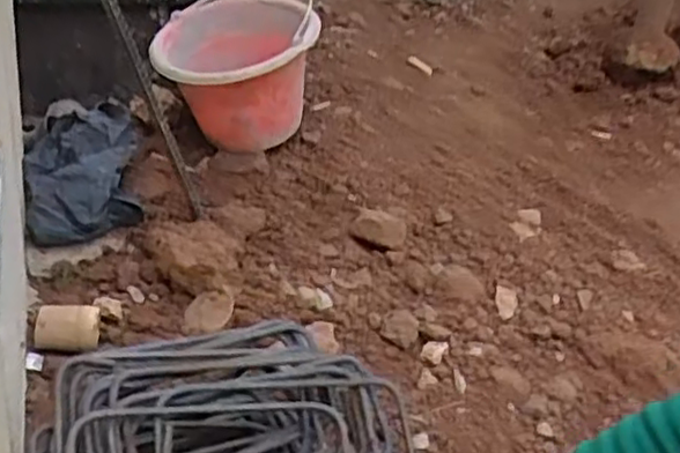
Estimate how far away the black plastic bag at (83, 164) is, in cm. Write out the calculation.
Edge pixels: (68, 98), (68, 246)
True size ≈ 23.5 cm
Apparent size = 246 − 98 = 148 px
Focal length ≈ 780 px
Depth = focal length × true size / apparent size = 780 × 23.5 / 148 = 123.9 cm
